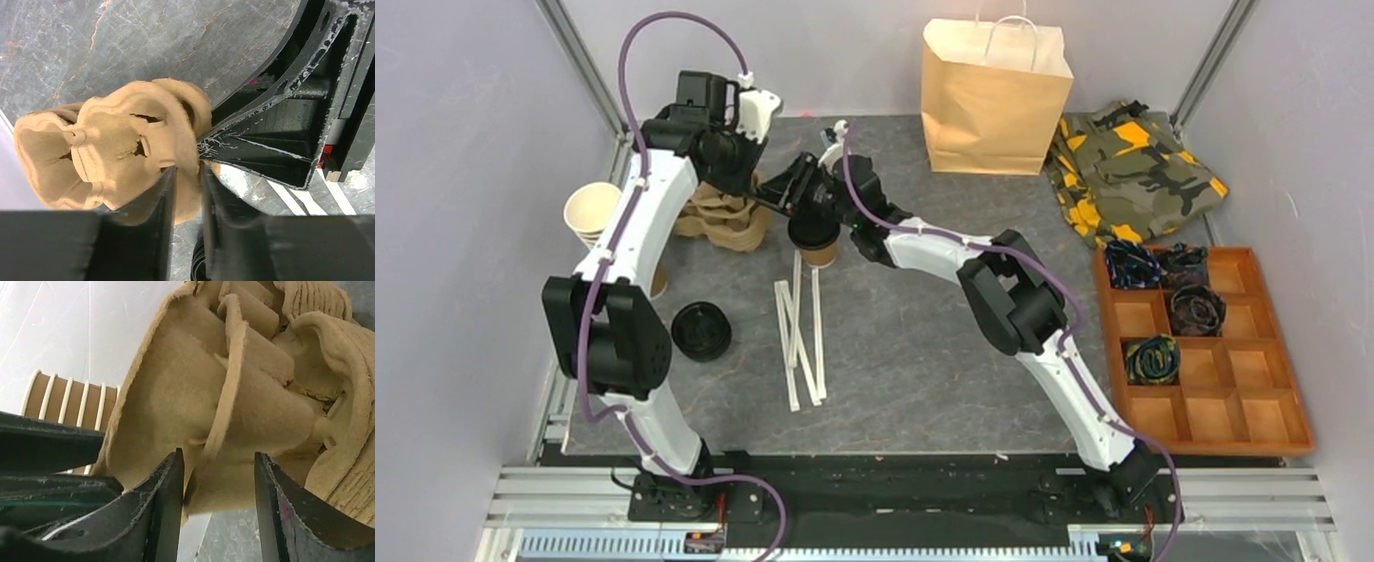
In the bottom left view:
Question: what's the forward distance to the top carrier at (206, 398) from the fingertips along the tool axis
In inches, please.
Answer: 0.4 inches.

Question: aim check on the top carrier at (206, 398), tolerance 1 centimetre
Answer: No.

